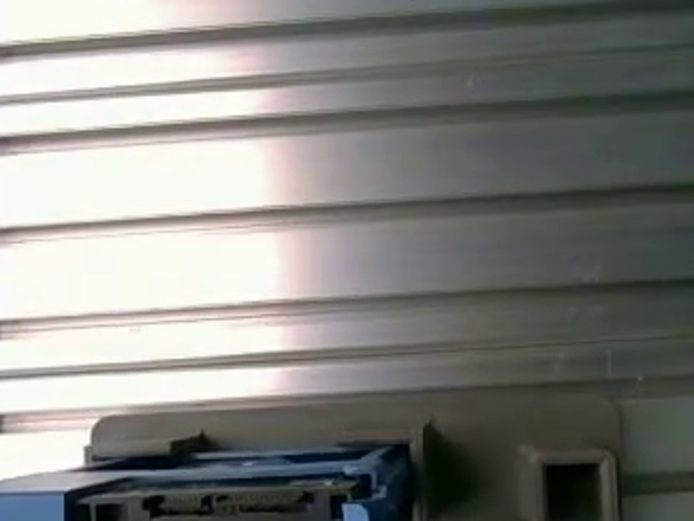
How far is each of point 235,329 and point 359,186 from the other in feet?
0.261

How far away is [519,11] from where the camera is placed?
363 millimetres

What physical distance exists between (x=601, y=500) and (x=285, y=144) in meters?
0.194

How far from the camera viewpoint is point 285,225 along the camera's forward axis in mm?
364

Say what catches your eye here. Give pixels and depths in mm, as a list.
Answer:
- disk (199, 513): 199 mm

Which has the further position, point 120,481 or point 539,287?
point 539,287

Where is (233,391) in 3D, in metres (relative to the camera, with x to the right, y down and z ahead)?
(-0.047, 0.055, 0.358)

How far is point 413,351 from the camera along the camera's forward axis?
0.350 meters

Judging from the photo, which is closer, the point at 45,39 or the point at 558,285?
the point at 558,285

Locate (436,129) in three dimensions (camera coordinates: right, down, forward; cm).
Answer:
(3.8, -5.5, 36.1)

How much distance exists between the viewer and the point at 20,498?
0.199 metres

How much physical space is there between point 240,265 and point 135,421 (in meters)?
0.078

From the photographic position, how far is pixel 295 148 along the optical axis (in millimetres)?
368

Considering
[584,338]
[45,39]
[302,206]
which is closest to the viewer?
[584,338]

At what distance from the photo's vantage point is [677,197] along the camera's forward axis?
34.4 cm

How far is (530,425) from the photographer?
33.5 cm

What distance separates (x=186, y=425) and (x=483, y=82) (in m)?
0.190

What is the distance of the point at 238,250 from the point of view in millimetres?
365
